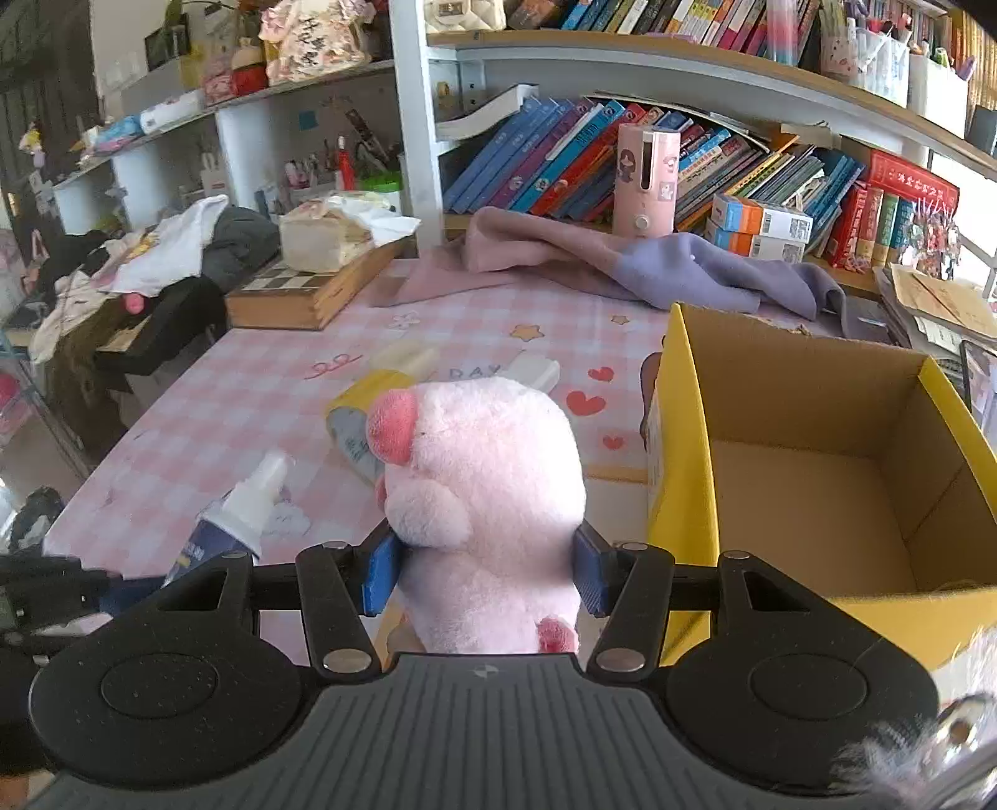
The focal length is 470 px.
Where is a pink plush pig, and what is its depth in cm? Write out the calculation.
Location: (486, 498)
Endpoints: (390, 527), (584, 510)
Apparent span = √((584 - 390)² + (527 - 510)²) = 195 px
Physical span ≈ 5.1 cm
Distance from the camera = focal length · physical span / apparent span = 470 · 5.1 / 195 = 12.3 cm
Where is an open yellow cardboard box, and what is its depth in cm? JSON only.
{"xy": [682, 449], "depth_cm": 22.2}
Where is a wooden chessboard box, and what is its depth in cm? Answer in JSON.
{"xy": [311, 292], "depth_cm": 49.0}
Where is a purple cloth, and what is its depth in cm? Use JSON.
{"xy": [623, 262], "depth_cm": 48.8}
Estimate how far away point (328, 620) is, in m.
0.067
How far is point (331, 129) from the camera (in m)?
0.810
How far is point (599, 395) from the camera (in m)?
0.402
